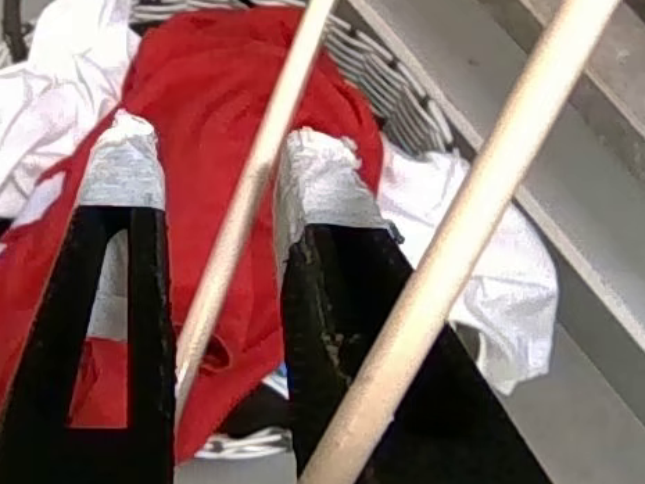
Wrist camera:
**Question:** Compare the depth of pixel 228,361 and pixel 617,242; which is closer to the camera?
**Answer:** Pixel 228,361, by the look of it.

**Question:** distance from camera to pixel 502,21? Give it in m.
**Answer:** Maybe 0.942 meters.

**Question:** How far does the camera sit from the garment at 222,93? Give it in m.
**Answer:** 0.608 meters from the camera.

